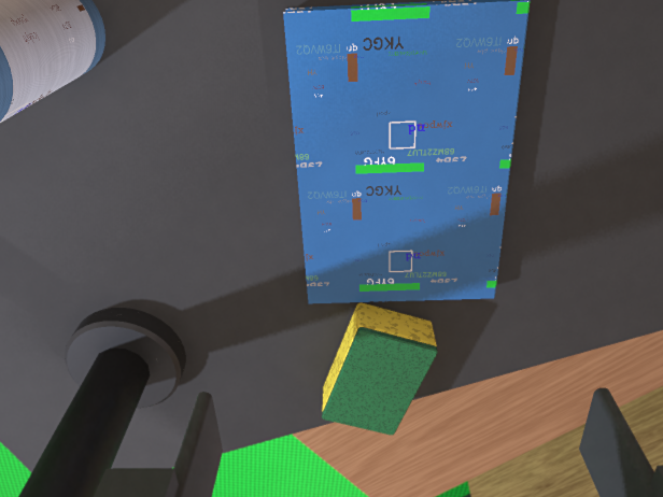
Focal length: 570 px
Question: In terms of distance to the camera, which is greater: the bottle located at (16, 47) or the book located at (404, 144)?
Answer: The book is farther.

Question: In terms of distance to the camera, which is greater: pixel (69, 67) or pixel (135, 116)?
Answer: Pixel (135, 116) is farther.

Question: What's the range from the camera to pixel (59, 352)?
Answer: Looks like 46.0cm.

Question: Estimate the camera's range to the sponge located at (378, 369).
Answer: 41.4cm from the camera.

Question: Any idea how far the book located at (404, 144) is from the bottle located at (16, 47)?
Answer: It's about 20.9cm.

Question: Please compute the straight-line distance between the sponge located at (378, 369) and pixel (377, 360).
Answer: I'd say 0.8cm.

